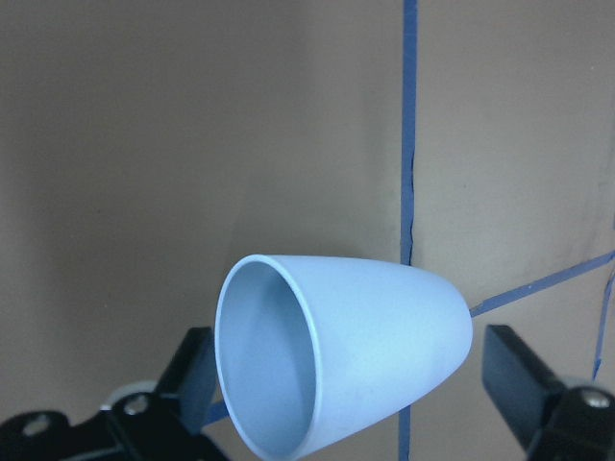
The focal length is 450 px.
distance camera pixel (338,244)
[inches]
Roughly 9.7 inches.
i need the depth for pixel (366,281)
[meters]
The camera is 0.181 meters from pixel (366,281).
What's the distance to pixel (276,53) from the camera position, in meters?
Estimated at 0.208 meters.
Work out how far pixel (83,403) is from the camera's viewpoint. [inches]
7.6 inches, roughly.
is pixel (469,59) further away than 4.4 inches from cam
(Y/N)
Y.
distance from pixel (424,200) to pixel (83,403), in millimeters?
The distance is about 208 millimeters.
